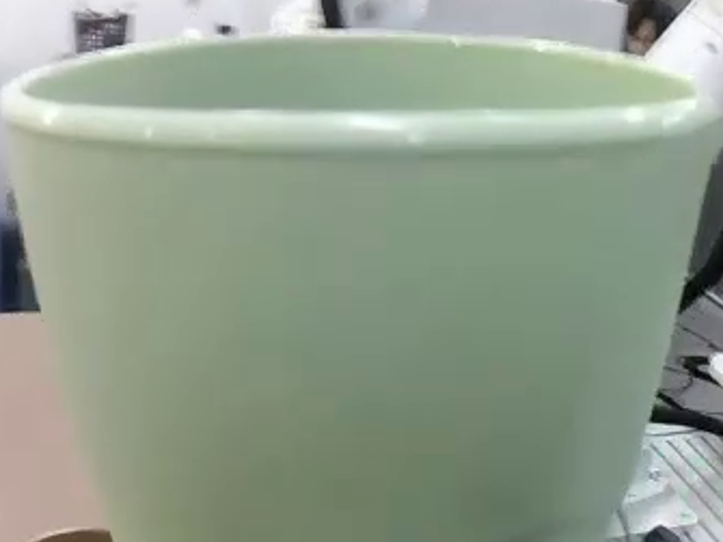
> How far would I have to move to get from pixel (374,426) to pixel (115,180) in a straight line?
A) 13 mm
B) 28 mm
B) 28 mm
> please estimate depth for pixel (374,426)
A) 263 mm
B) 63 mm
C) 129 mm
B) 63 mm
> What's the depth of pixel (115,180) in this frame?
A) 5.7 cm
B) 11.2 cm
A) 5.7 cm
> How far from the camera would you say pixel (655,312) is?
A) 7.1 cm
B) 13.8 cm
A) 7.1 cm
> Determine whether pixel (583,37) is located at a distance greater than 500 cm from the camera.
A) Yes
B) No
B) No
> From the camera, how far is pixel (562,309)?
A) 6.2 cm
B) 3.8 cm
A) 6.2 cm
